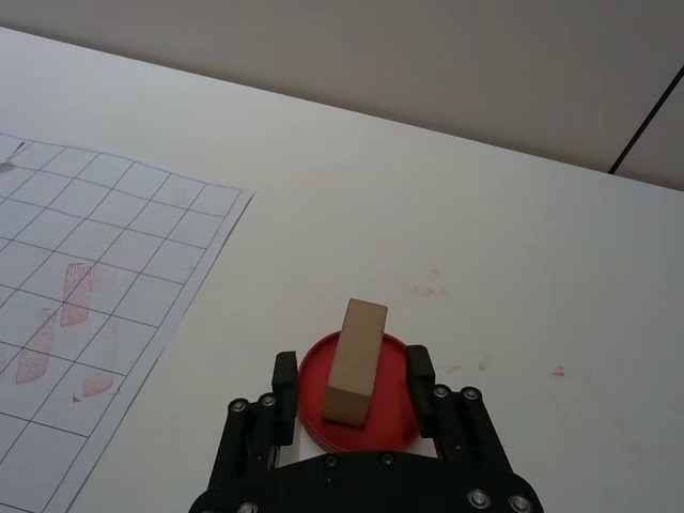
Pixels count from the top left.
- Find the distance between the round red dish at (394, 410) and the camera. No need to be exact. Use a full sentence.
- The depth of the round red dish at (394, 410) is 19 centimetres.
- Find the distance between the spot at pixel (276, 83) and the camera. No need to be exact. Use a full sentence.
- The depth of the spot at pixel (276, 83) is 38 centimetres.
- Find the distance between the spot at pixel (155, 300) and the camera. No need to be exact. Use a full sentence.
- The depth of the spot at pixel (155, 300) is 24 centimetres.
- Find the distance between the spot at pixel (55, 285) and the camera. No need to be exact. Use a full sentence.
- The depth of the spot at pixel (55, 285) is 24 centimetres.
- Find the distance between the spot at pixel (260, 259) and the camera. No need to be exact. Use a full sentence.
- The depth of the spot at pixel (260, 259) is 27 centimetres.
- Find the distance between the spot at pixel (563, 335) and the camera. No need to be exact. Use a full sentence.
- The depth of the spot at pixel (563, 335) is 25 centimetres.
